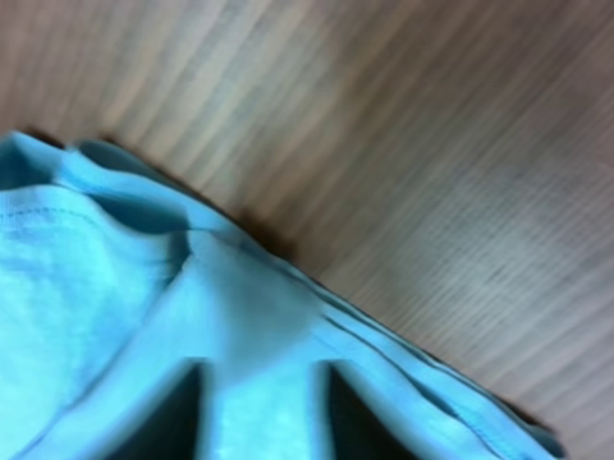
Laterally, the fabric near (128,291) lies away from the gripper tips by 4.7 centimetres left.
Looking down the gripper's axis, the fingertips are behind the fabric by 5.0 centimetres.
